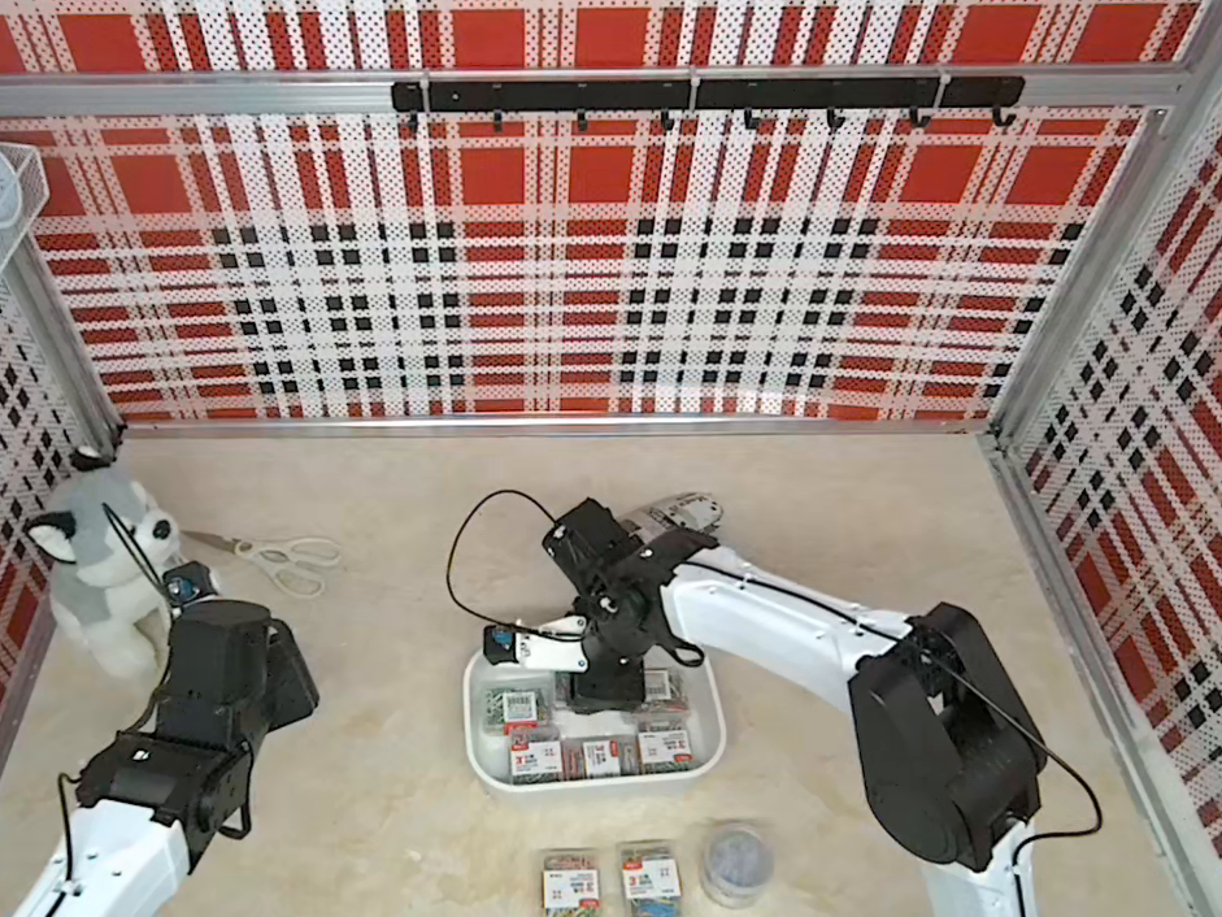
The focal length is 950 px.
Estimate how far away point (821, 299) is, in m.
1.16
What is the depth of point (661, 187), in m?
1.03
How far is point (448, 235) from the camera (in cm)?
107.8
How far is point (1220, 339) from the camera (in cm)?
90.8
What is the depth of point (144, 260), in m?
1.09
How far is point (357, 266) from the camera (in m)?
1.11
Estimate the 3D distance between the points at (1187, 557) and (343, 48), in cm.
97.2
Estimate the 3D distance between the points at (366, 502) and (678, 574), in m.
0.58
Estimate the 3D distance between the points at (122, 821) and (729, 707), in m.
0.56
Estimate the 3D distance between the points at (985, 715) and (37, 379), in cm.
105.7
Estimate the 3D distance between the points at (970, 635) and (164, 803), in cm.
48.1
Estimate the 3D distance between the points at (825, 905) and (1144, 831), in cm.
33.2
